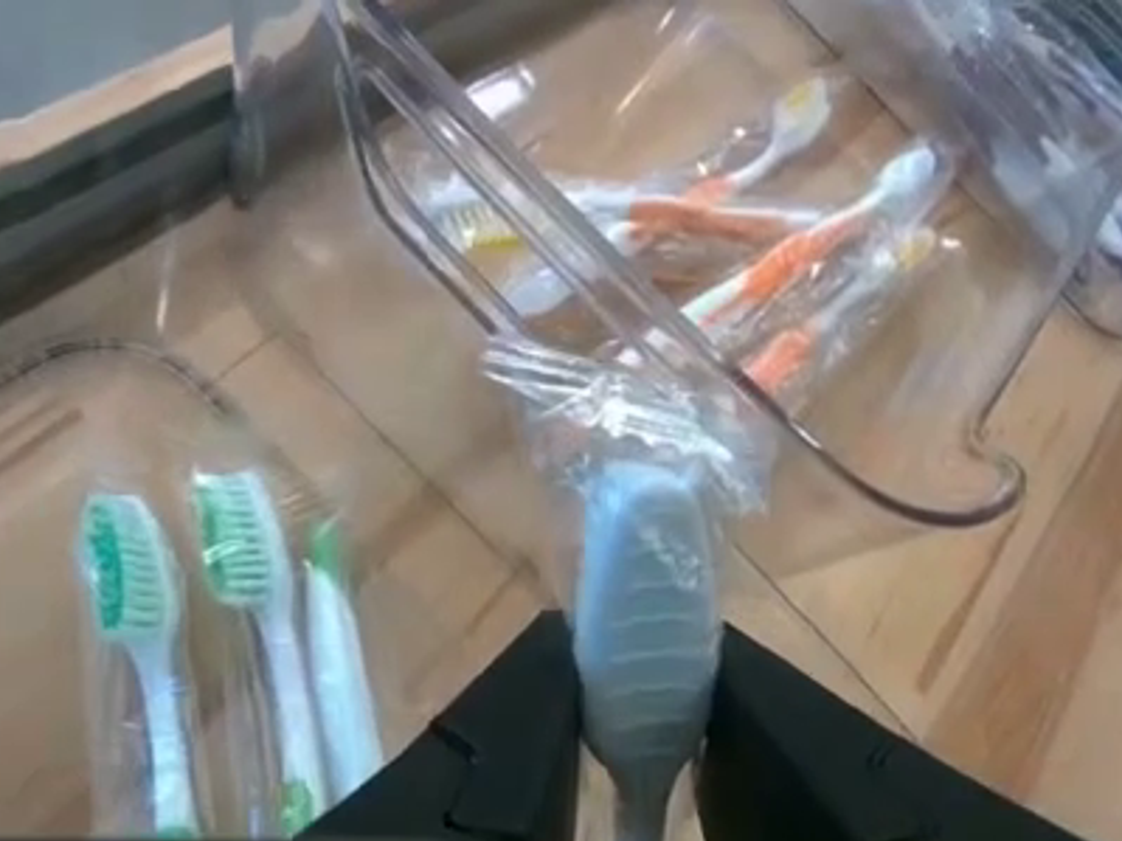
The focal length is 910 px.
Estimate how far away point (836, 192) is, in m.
0.309
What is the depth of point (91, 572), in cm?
18.0
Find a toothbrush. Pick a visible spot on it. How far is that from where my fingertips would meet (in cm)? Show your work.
Where the fingertips would meet: pixel (630, 673), depth ≈ 11.0 cm
Toothbrush: pixel (125, 549), depth ≈ 18.0 cm
Forward = object depth − fingertip depth = 18.0 − 11.0 = 7.0 cm
Right of the fingertips ≈ -9.4 cm
Down from the fingertips ≈ -1.2 cm
Straight-line distance = √(forward² + right² + down²) = √(7.0² + (-9.4)² + (-1.2)²) = 11.8 cm
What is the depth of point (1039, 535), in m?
0.310
